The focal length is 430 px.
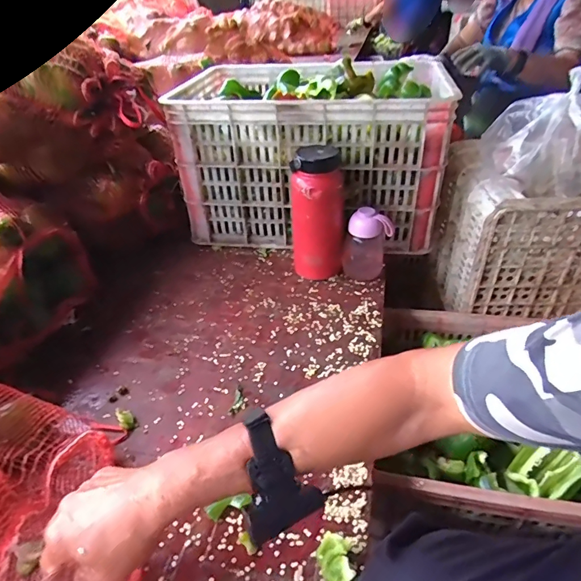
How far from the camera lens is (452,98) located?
0.684 m

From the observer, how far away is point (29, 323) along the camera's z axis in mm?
617

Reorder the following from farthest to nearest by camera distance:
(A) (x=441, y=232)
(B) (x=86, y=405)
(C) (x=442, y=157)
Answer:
1. (A) (x=441, y=232)
2. (C) (x=442, y=157)
3. (B) (x=86, y=405)

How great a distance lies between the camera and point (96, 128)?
71.6cm

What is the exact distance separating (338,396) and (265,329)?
34.6cm

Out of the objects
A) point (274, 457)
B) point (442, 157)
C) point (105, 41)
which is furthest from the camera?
point (105, 41)

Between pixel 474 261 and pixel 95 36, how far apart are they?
170.2cm

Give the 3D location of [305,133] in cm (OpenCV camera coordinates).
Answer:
(2.6, -26.7, 72.5)

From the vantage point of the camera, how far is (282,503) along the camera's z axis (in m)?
0.371

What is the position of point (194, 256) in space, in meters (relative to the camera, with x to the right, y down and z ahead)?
(-0.195, -0.070, 0.864)

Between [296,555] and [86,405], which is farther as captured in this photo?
[86,405]

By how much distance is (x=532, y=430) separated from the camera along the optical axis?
277mm

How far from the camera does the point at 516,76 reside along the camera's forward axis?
4.192ft

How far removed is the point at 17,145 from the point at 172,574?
604 mm

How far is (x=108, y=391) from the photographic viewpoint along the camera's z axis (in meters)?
0.599

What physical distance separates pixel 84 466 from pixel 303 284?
43.9 centimetres

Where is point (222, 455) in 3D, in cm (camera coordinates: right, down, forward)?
(-5.5, 13.4, 34.6)

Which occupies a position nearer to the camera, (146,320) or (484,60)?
(146,320)

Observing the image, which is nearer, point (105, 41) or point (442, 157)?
point (442, 157)

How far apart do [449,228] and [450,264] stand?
0.245 feet

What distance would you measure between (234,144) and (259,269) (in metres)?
0.233

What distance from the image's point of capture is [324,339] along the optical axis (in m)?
0.665

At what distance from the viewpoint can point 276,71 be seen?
0.960 m
